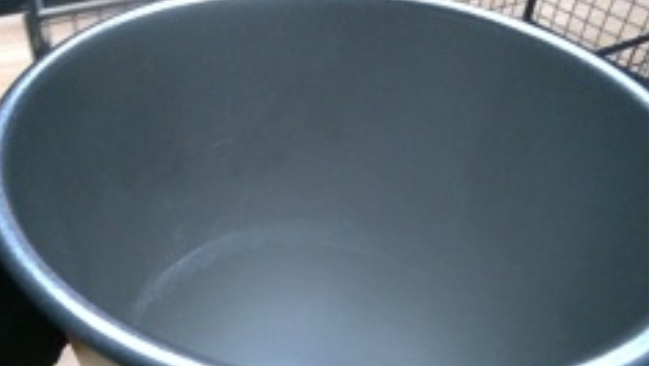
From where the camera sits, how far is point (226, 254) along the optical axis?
0.120 meters

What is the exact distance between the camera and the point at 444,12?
92 mm

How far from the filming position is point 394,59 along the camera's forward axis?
3.90 inches

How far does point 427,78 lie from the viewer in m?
0.099

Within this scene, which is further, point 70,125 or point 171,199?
point 171,199

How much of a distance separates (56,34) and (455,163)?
1.250ft

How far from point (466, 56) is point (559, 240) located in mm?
30

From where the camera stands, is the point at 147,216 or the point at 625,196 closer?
the point at 625,196

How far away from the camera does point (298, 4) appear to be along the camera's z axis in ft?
0.308

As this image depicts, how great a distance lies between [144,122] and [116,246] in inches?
0.78

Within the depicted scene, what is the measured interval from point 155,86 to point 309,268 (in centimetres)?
5.5

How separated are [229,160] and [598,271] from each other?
61mm

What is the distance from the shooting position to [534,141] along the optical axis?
8.9 cm

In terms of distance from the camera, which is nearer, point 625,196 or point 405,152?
point 625,196

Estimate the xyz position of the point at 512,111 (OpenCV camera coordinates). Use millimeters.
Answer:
(27, -11, 91)

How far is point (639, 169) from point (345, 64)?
0.155 ft

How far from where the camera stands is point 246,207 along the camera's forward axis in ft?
0.386

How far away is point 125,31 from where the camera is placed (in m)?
0.081

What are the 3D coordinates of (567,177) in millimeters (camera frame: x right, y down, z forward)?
(32, -1, 84)

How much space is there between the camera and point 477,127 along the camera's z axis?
0.097 m

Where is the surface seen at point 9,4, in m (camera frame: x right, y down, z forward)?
(-0.972, -0.553, 1.720)
